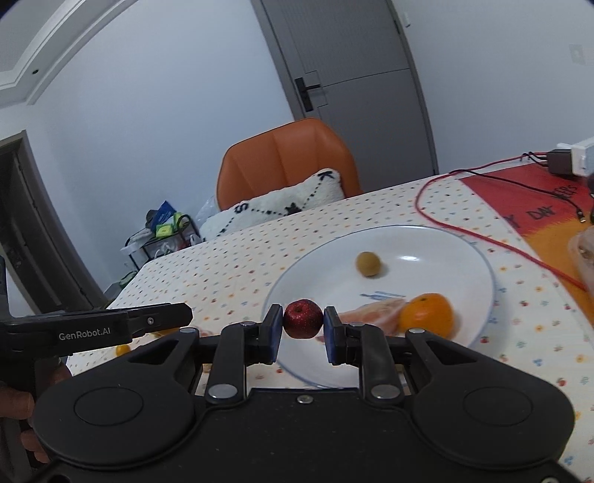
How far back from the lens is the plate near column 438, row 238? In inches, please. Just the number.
10.4
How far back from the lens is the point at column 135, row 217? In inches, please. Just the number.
82.1
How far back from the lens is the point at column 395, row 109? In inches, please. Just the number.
64.1
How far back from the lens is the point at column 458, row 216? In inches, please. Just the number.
13.7
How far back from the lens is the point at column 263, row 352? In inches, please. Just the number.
3.7
